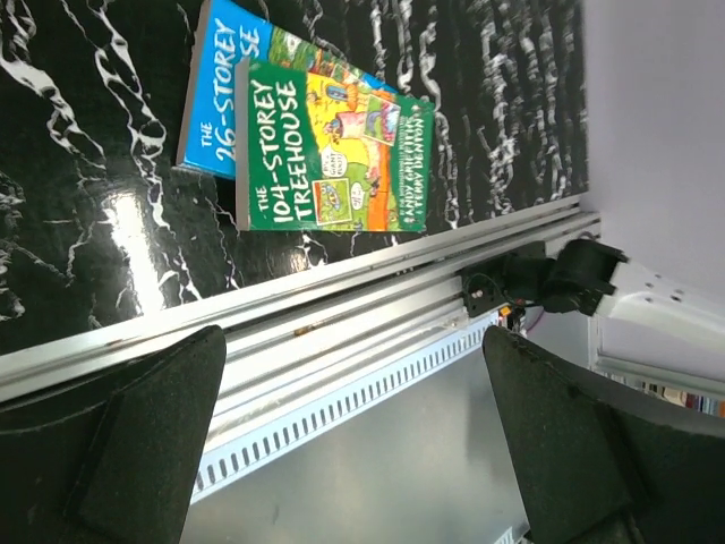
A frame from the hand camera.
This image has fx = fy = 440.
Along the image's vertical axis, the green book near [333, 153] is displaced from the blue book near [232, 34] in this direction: down.
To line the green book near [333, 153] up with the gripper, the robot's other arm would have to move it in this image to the right.
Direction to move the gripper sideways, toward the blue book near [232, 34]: left.
